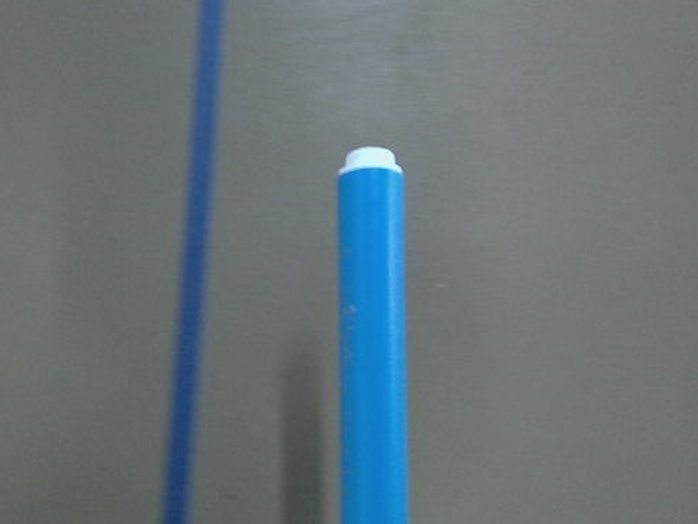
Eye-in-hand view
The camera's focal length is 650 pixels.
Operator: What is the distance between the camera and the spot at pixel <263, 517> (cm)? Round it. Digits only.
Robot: 25
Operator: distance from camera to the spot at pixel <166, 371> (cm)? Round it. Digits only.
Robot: 26
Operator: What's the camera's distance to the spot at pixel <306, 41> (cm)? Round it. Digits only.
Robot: 28
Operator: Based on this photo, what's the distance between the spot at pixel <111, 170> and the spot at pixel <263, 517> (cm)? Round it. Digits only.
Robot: 15
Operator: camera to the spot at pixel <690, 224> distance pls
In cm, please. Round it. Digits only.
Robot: 29
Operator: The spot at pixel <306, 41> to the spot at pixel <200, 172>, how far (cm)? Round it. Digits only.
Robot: 7
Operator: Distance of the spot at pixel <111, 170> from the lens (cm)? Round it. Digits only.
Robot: 26
